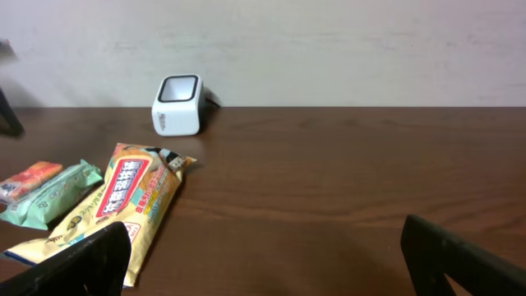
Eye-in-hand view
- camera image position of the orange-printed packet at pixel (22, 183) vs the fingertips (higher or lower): higher
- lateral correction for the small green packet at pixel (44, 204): left
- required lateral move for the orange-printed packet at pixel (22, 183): left
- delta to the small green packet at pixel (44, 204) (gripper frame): 26.2 cm left / 12.5 cm down / 18.8 cm forward
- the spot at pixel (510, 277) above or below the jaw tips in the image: below
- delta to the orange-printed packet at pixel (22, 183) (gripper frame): 32.8 cm left / 12.5 cm down / 23.4 cm forward
